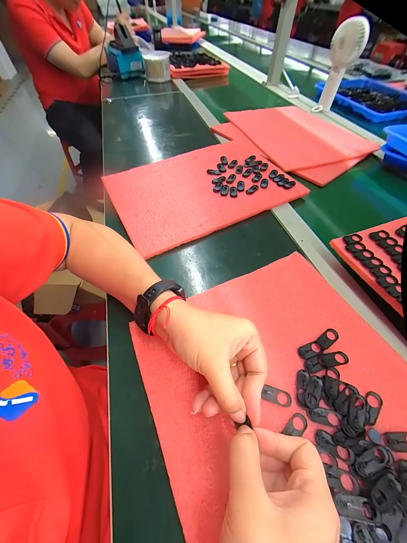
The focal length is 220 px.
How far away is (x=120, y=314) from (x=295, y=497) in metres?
0.230

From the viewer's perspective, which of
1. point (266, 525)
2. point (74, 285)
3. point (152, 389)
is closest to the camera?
point (266, 525)

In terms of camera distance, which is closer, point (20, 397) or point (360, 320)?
point (20, 397)

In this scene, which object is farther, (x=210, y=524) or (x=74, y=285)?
(x=74, y=285)

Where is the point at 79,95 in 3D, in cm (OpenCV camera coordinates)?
(-64.2, -91.4, 111.8)

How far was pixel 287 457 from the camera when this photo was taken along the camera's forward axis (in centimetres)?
16.2

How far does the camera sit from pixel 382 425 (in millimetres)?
202

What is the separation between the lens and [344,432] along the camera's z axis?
0.642 ft

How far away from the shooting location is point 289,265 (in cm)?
31.7

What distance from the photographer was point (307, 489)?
5.40 inches

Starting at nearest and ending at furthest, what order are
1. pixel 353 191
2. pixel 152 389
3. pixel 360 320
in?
1. pixel 152 389
2. pixel 360 320
3. pixel 353 191

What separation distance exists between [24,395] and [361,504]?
277mm

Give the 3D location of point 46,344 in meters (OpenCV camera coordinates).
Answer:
(-0.165, 0.077, 0.228)

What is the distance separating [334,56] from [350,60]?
0.049m

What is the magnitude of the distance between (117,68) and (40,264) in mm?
1178

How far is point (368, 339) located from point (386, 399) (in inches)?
2.36

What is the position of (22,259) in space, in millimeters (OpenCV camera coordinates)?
(-184, -12, 219)

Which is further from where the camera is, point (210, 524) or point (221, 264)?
point (221, 264)

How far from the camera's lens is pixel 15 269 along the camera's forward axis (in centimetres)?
21.6

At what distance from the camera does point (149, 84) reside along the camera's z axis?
0.918 meters

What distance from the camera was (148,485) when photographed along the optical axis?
186 millimetres

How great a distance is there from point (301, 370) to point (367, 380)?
0.066 m

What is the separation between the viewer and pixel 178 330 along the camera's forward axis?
193 mm
